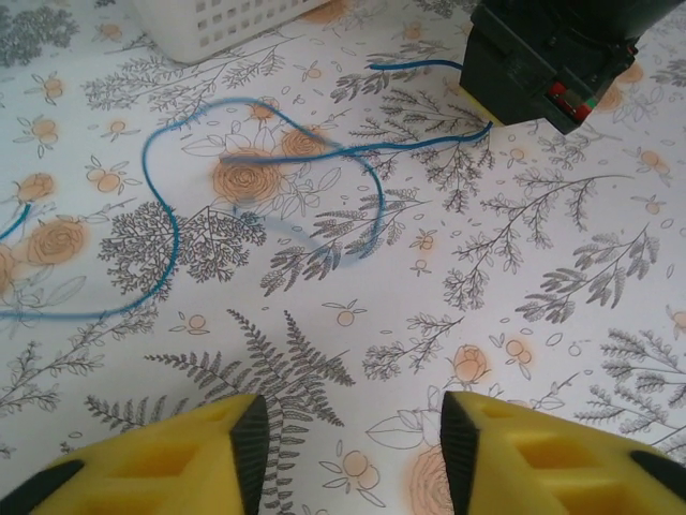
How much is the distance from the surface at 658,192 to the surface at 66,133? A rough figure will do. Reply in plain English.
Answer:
The surface at 658,192 and the surface at 66,133 are 37 cm apart.
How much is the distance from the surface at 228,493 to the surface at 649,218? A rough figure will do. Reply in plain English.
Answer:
The surface at 228,493 and the surface at 649,218 are 29 cm apart.
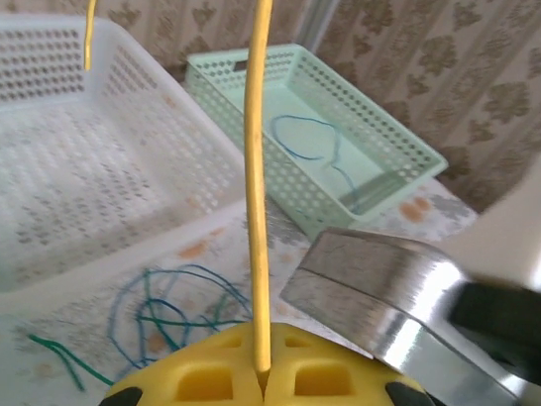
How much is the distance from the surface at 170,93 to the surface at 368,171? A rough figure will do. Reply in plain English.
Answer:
The surface at 170,93 and the surface at 368,171 are 35 cm apart.
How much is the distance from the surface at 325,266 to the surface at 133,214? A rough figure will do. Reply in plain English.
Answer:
The surface at 325,266 and the surface at 133,214 are 38 cm apart.
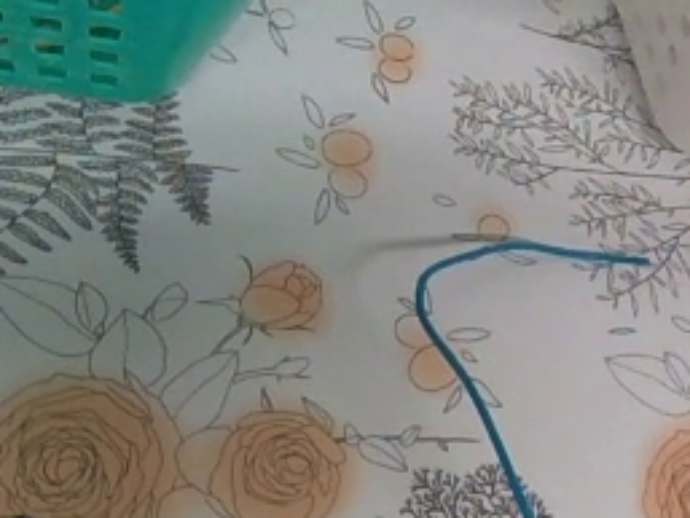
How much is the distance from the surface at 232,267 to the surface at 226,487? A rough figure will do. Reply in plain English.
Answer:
The surface at 232,267 and the surface at 226,487 are 5 cm apart.
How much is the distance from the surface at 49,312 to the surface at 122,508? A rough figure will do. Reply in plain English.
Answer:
The surface at 49,312 and the surface at 122,508 are 4 cm apart.
